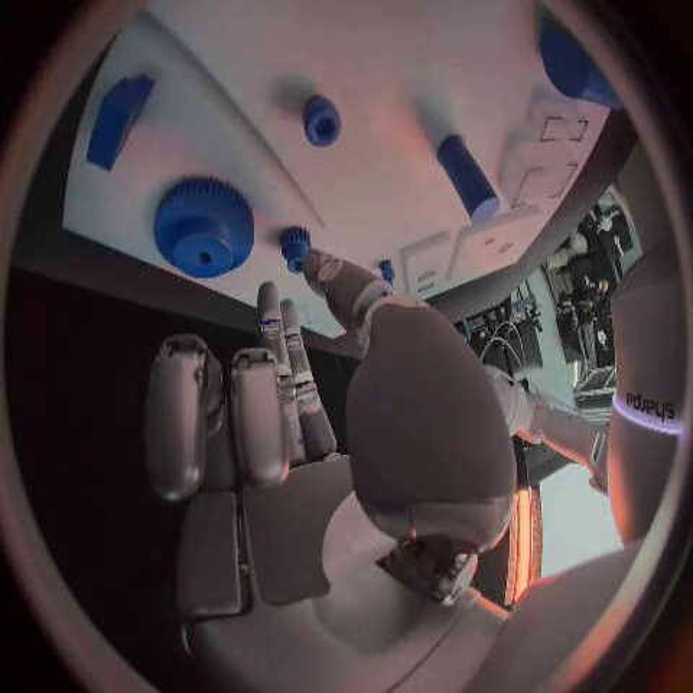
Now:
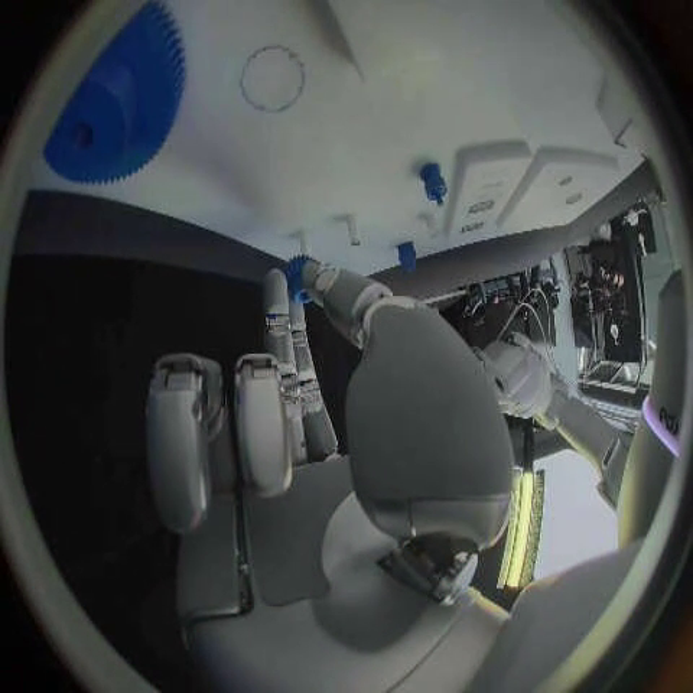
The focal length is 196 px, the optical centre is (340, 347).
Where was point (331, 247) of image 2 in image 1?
[322, 314]
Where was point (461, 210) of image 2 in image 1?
[412, 280]
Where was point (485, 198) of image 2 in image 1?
[427, 270]
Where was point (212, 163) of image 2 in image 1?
[255, 272]
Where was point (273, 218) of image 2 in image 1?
[285, 299]
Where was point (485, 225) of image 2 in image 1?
[437, 284]
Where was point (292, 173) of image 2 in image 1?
[299, 277]
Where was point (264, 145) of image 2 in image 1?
[285, 264]
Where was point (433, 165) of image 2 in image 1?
[386, 261]
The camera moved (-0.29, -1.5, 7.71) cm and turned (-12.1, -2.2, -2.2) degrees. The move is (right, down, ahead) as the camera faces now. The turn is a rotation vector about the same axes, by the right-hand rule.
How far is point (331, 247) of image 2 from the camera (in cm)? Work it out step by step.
Match in image 1: (322, 314)
Lens distortion: too large to triangulate
Estimated depth ≈ 19.1 cm
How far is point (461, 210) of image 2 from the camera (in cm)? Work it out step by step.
Match in image 1: (412, 280)
Lens distortion: too large to triangulate
Estimated depth ≈ 14.2 cm
